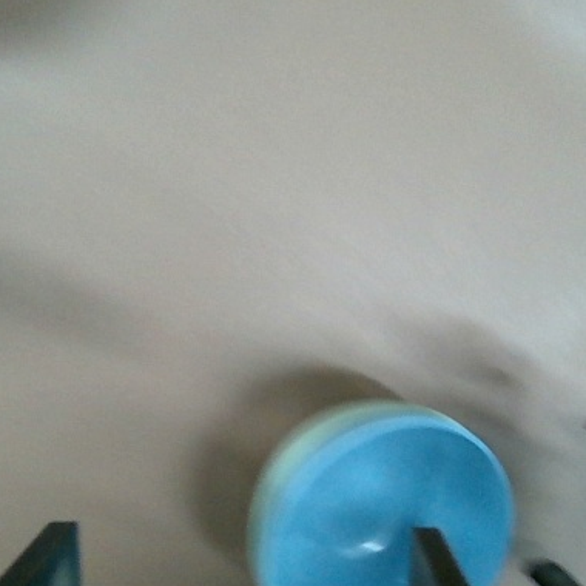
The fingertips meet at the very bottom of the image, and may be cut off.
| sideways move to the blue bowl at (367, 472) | 0.06 m right |
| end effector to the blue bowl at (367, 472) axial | 0.16 m |
